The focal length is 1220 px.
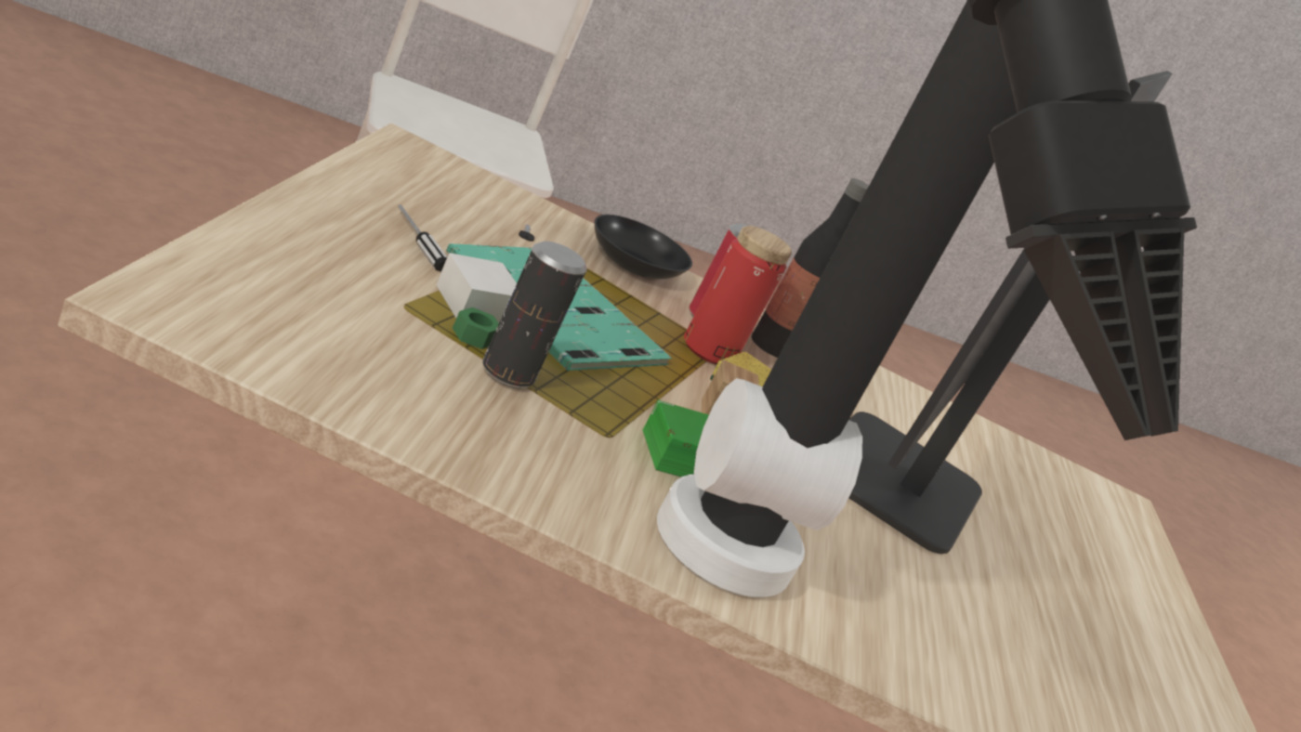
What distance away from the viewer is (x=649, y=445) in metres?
1.152

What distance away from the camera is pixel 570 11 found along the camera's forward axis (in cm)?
298.4

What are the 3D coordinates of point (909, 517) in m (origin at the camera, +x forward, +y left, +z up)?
(1.246, -0.265, -0.156)

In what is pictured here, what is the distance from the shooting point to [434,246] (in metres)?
1.290

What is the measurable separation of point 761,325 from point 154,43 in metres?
2.916

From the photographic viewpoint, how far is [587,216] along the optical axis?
415.1 cm

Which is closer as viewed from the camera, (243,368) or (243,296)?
(243,368)

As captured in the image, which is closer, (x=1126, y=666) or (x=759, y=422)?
(x=759, y=422)

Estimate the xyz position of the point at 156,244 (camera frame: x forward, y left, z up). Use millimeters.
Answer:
(2752, 1117, 274)

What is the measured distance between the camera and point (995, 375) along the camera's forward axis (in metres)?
1.237

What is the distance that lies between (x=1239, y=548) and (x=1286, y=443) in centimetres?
142.7

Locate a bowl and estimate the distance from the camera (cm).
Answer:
(640, 247), 158.8 cm

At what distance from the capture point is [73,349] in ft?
7.523

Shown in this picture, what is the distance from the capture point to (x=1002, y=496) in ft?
4.683

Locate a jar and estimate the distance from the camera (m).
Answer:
[737, 294], 1.343 m

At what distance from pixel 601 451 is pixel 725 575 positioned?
0.183m

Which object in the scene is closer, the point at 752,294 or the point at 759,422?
the point at 759,422

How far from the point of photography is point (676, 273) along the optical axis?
1.505 m

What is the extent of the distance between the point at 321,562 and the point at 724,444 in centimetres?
129.9
